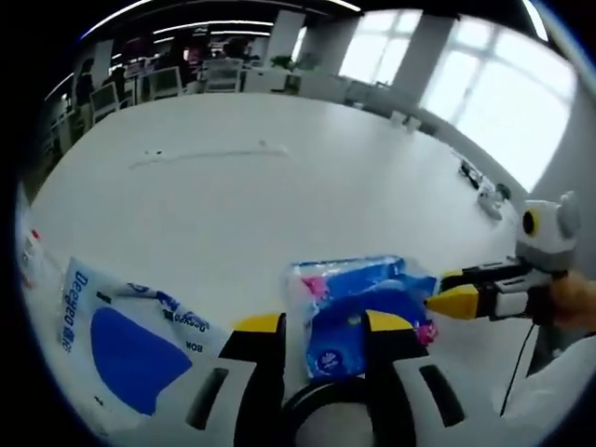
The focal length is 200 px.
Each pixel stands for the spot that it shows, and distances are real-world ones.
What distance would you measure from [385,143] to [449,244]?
1.289ft

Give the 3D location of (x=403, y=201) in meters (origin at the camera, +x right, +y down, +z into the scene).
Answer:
(0.150, -0.049, 0.321)

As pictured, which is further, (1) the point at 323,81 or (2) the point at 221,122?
(1) the point at 323,81

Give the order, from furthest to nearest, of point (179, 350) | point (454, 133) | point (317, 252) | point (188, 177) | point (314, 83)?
point (454, 133)
point (314, 83)
point (188, 177)
point (317, 252)
point (179, 350)

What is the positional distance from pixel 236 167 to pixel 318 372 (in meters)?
0.272

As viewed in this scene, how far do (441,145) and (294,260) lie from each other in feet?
4.455

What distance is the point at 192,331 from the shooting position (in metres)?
0.107

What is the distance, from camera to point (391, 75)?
7.088 feet

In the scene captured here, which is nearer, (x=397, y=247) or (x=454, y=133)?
(x=397, y=247)

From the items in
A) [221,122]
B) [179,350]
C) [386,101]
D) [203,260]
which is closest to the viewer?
[179,350]

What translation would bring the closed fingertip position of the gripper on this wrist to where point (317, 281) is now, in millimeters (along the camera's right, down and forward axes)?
(2, -4, 50)

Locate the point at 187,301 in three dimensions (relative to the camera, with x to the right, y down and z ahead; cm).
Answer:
(-10.6, 5.8, 12.8)

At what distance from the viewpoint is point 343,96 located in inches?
66.26

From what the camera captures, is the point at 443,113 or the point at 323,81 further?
the point at 443,113

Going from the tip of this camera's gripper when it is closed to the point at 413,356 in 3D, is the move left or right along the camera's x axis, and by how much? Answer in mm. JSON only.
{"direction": "right", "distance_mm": 43}

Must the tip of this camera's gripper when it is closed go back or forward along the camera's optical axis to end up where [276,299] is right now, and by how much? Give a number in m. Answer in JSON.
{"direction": "forward", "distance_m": 0.030}

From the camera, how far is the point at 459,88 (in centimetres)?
137.5

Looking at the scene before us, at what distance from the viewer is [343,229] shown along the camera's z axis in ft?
0.762

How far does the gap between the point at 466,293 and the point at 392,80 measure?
10.534 ft

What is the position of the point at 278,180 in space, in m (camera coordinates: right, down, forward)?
(-0.053, -0.069, 0.265)

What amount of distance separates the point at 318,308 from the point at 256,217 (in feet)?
0.423

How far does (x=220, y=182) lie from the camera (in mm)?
233

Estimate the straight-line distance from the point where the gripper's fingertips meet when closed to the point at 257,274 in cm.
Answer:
6.6

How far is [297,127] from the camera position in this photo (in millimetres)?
436

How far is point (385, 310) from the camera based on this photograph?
0.509ft

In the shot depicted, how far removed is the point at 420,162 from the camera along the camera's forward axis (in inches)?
21.04

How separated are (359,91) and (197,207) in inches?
90.48
